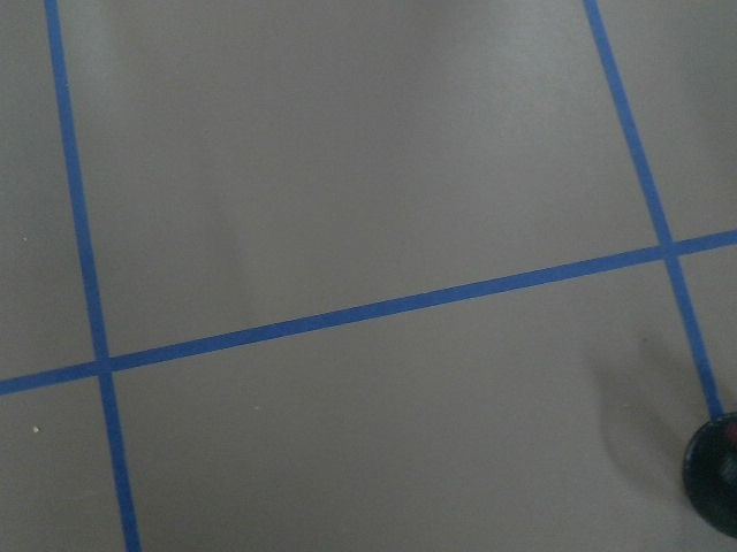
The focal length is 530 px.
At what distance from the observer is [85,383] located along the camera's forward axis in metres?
0.37

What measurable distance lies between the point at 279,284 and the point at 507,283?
0.16 metres

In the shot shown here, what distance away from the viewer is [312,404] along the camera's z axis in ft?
1.20

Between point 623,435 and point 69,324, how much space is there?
1.279 feet

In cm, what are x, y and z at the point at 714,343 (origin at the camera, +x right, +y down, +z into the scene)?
(23.7, 4.5, 36.5)

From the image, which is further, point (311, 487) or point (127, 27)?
point (127, 27)

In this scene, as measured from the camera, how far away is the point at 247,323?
0.37 meters

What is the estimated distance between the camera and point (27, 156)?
0.39m

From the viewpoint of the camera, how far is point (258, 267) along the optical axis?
37.9 centimetres

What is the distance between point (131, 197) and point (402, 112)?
0.21m

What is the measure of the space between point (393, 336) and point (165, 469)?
180 mm

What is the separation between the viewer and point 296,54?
0.40m

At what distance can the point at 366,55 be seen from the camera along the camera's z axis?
0.40 m

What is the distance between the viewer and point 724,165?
0.38m

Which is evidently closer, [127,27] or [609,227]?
[609,227]

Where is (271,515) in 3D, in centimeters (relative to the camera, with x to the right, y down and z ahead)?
(-6.5, 16.0, 35.9)

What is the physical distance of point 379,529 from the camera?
1.168ft

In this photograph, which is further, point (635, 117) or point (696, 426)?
point (635, 117)

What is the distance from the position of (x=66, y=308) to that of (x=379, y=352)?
0.22 metres

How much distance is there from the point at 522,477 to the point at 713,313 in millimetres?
174

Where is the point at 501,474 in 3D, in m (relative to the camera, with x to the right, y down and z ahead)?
(0.089, 0.132, 0.358)
